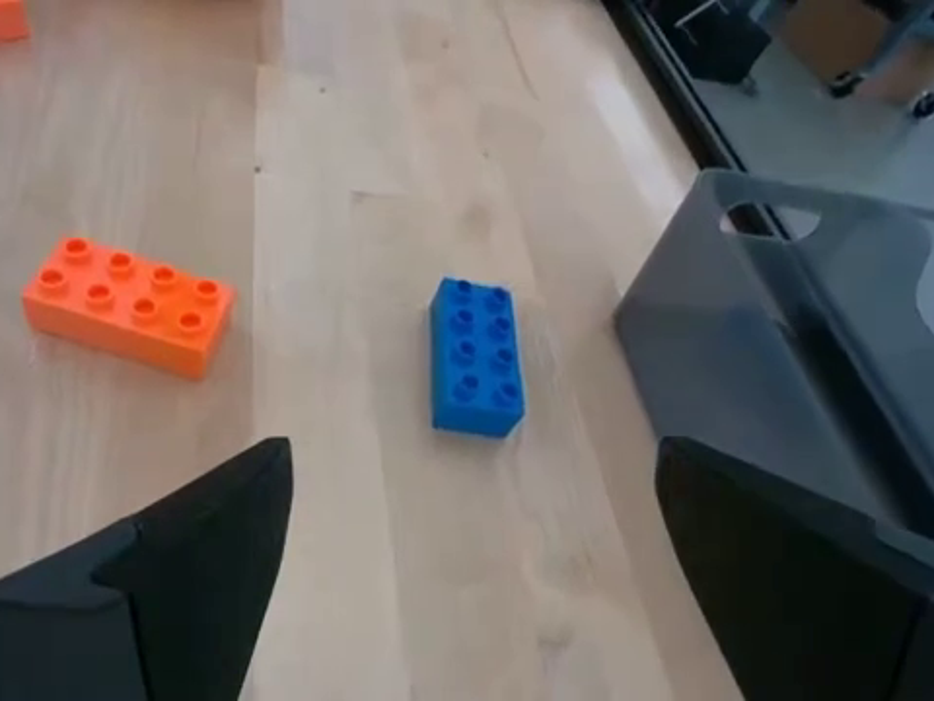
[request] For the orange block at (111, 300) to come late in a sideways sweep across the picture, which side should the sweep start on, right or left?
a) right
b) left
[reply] a)
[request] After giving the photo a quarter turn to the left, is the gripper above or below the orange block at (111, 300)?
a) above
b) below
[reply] a)
